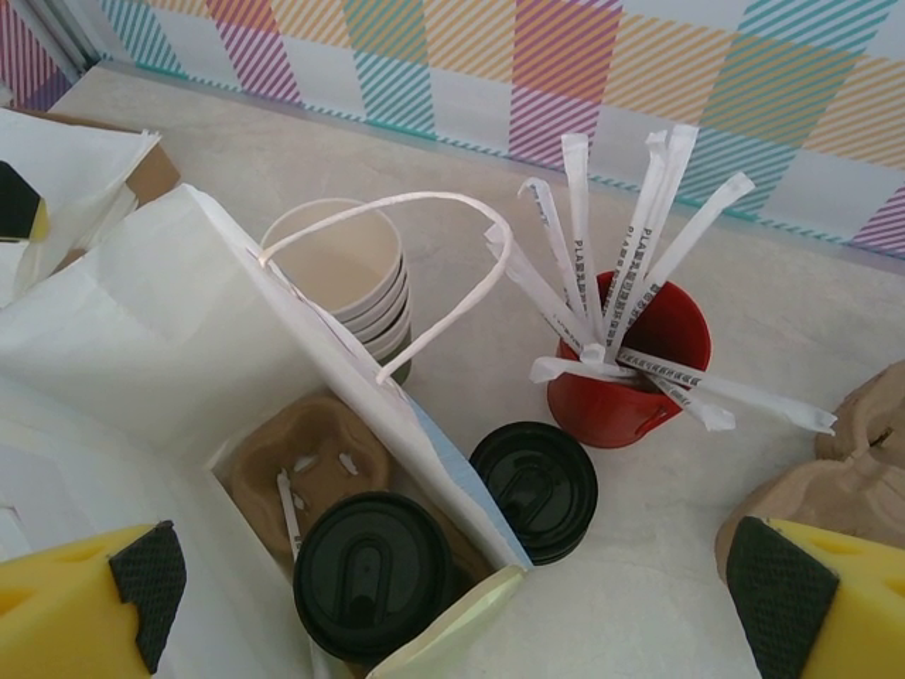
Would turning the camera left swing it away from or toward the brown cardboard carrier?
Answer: toward
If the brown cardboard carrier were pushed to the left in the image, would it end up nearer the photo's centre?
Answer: no
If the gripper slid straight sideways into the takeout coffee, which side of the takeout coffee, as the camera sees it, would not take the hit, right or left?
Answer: left
